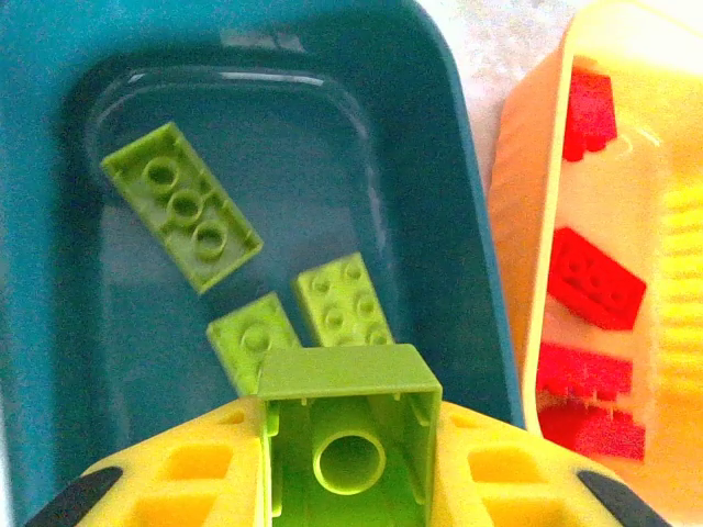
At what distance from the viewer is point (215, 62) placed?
19.9 centimetres

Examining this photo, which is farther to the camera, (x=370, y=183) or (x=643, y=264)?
(x=643, y=264)

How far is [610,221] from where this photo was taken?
27.4 cm

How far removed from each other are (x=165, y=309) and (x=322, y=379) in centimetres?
13.6

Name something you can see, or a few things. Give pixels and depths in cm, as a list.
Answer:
- teal tub (460, 220): 17.9 cm

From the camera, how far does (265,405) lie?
7.1cm

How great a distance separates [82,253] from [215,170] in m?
0.067

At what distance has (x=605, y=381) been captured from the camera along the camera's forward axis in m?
0.217

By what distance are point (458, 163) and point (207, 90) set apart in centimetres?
12.2

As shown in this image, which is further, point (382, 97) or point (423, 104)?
point (382, 97)

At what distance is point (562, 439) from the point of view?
0.209 m

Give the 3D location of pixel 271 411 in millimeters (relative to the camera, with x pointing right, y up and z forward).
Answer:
(-13, -25, 76)

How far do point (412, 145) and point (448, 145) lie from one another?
0.025 m

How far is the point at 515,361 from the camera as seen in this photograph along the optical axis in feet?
0.544

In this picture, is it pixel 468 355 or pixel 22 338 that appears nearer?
pixel 22 338

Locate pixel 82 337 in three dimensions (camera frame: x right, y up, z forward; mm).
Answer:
(-101, -27, 165)

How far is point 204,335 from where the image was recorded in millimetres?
191

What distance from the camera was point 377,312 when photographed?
19.7 cm
